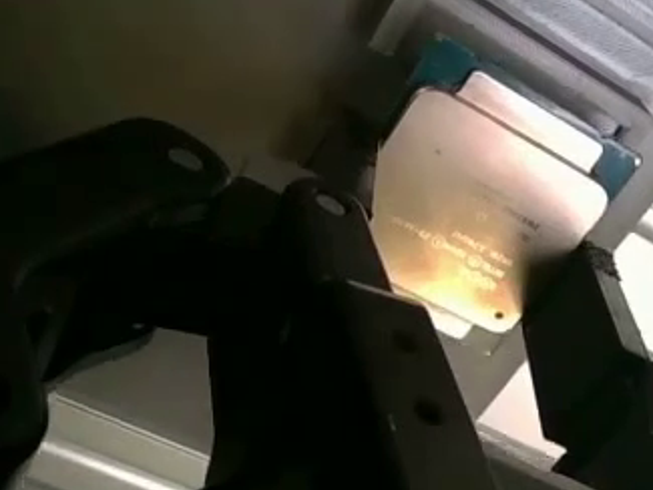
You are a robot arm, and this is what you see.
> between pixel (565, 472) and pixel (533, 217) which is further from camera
pixel (533, 217)
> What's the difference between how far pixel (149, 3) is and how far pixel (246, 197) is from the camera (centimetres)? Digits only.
3.8
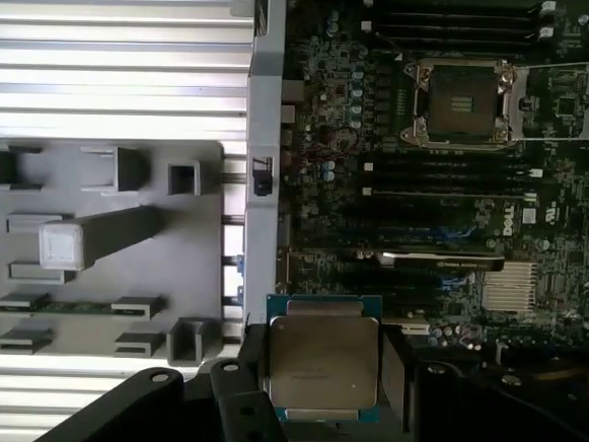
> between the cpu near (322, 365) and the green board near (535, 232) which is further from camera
green board
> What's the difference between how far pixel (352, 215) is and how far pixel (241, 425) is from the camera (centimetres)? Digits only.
27.1
